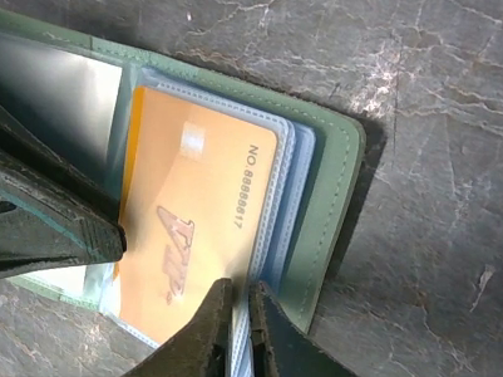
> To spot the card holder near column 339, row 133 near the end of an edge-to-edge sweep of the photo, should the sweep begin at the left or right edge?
Left
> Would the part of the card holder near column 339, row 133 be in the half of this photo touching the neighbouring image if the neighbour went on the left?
No
